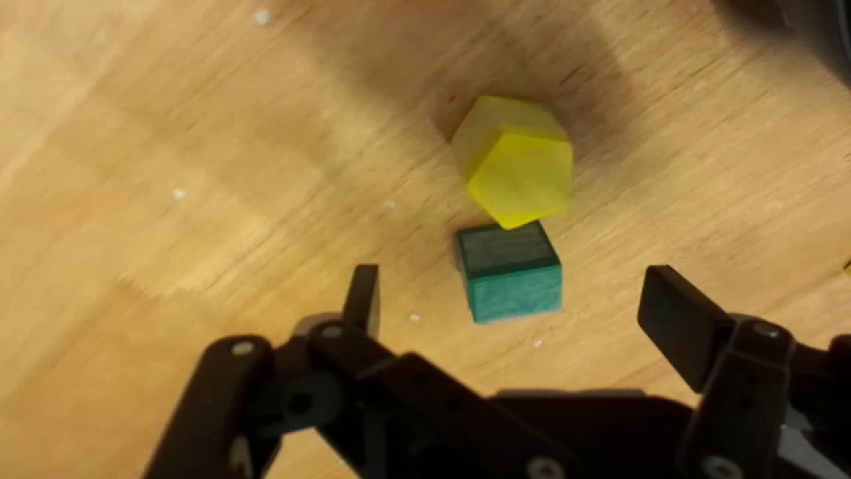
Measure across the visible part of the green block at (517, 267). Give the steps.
True size ≈ 4.1 cm
Edges: (463, 278), (559, 260)
Apparent size = sqrt((559 - 463)^2 + (278 - 260)^2) = 98 px
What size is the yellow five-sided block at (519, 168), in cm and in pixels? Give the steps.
True size ≈ 5.0 cm
Edges: (492, 96), (539, 218)
Apparent size = sqrt((539 - 492)^2 + (218 - 96)^2) = 131 px
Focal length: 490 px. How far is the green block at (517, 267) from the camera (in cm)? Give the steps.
Depth = focal length * true size / apparent size = 490 * 4.1 / 98 = 20.5 cm
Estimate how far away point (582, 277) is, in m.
0.26
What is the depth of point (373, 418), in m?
0.09
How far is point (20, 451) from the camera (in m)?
0.30
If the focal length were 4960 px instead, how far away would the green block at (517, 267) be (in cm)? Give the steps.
Depth = focal length * true size / apparent size = 4960 * 4.1 / 98 = 207.5 cm
